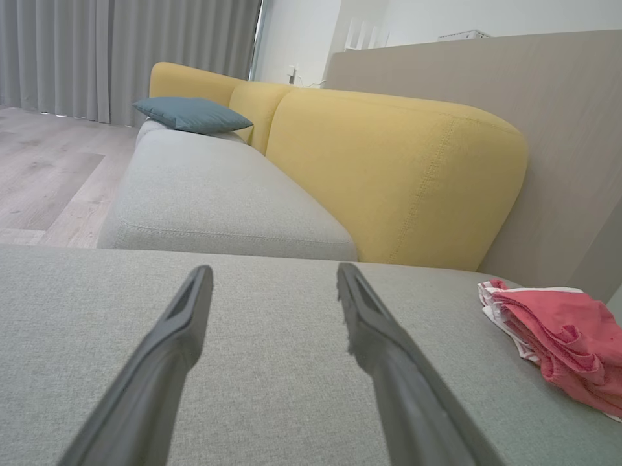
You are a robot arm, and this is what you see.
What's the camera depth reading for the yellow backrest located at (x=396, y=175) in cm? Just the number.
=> 75.5
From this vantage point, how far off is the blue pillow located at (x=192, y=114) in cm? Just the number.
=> 157.0
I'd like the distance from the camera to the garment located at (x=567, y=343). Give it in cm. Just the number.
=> 34.1
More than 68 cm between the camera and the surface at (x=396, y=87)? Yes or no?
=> yes
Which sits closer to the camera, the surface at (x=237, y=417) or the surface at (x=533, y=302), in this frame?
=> surface at (x=237, y=417)
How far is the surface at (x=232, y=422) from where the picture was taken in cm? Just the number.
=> 21.8
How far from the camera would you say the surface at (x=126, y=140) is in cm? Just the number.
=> 255.9
